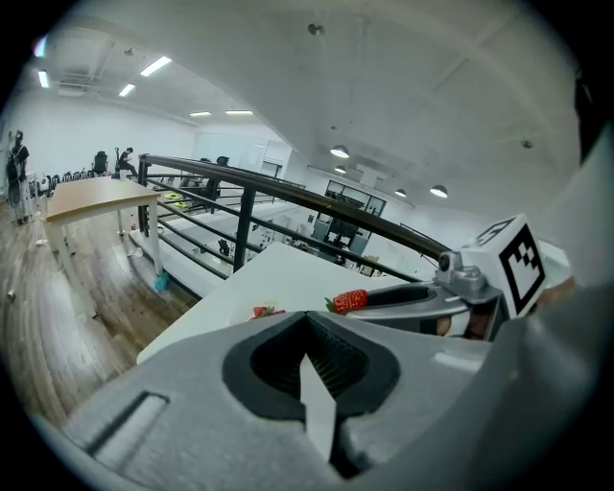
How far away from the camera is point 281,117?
279.7 centimetres

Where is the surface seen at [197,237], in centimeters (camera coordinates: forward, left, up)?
(193.8, 169.3, 7.1)

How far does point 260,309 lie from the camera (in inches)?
10.73

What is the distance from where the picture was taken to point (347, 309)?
0.12m

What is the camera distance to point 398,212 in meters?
7.30

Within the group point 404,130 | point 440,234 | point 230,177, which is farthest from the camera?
point 440,234

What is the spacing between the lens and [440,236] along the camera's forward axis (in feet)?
16.30

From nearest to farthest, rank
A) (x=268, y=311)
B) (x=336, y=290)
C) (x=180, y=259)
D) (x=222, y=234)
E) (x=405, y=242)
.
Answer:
(x=268, y=311), (x=336, y=290), (x=405, y=242), (x=222, y=234), (x=180, y=259)

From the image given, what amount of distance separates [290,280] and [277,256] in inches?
5.25

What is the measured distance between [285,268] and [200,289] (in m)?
1.03

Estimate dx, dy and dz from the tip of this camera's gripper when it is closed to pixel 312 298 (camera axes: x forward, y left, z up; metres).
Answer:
(0.293, -0.010, -0.113)

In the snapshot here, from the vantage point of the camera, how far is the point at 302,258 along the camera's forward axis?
1.967 ft

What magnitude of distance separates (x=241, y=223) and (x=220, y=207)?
20.2 cm

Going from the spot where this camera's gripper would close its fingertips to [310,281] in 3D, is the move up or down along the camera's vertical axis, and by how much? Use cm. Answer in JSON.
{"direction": "down", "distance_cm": 8.1}

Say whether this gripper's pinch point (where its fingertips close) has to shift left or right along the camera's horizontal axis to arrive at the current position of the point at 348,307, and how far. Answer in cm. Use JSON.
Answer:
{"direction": "right", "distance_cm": 3.0}

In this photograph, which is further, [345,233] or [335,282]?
[345,233]

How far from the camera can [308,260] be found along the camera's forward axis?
0.60m

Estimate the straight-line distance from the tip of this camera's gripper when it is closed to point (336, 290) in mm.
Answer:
400

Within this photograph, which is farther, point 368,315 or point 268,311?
point 268,311

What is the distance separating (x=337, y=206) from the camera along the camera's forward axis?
0.67m

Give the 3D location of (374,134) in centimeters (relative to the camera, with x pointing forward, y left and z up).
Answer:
(386.0, -226.4, 355.0)

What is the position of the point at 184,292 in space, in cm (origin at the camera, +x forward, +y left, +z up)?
(104.8, 110.6, -46.7)

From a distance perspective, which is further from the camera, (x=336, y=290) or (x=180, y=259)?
(x=180, y=259)

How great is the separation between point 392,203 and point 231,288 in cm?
881.8

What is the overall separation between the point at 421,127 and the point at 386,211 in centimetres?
522.3

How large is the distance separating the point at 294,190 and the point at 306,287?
472mm

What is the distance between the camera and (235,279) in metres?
0.36
